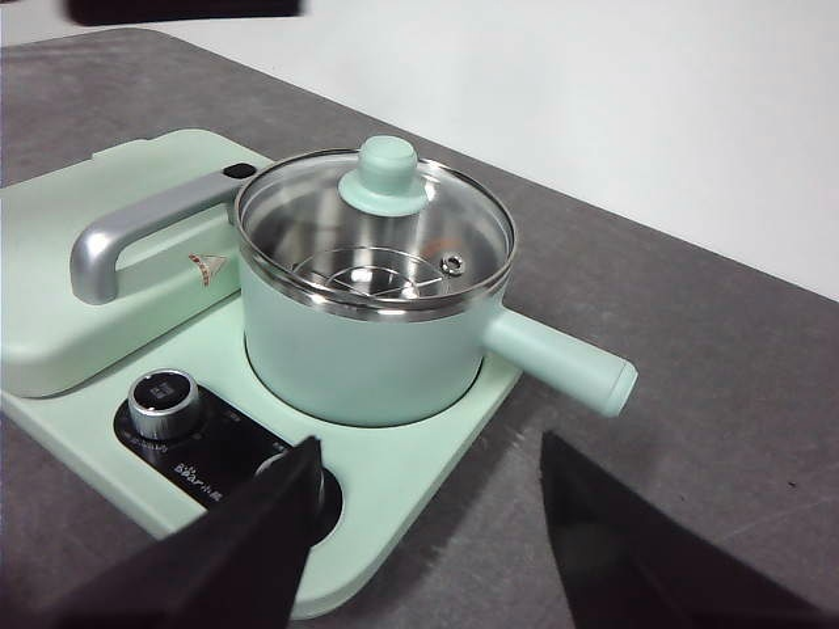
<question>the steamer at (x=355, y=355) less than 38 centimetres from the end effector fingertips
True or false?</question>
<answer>true</answer>
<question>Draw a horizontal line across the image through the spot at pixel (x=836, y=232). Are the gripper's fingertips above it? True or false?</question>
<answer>false</answer>
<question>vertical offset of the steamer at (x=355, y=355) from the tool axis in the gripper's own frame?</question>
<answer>5.5 centimetres down</answer>
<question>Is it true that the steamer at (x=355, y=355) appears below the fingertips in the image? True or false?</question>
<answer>false</answer>
